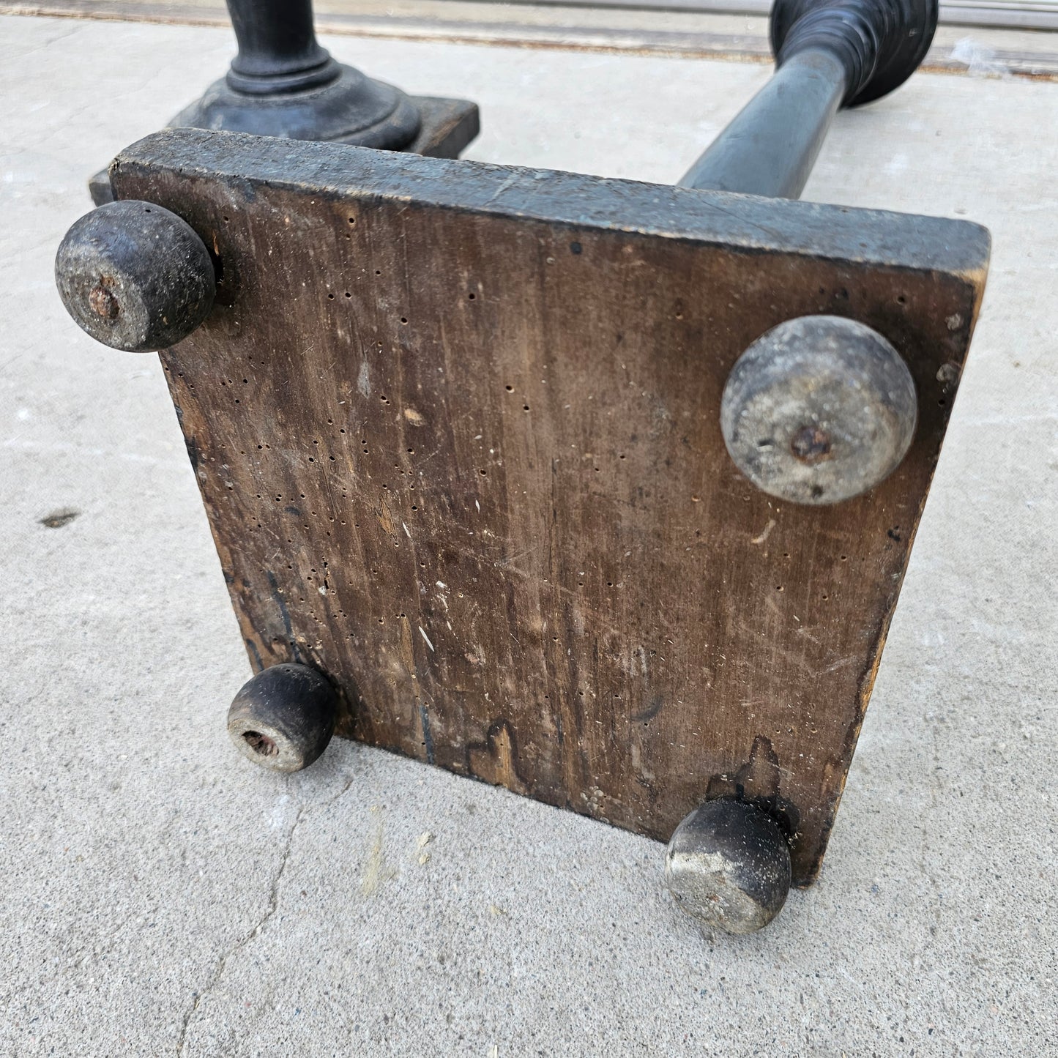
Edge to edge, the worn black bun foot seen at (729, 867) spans 5.0 cm.
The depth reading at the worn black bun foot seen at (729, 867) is 55.3 cm.
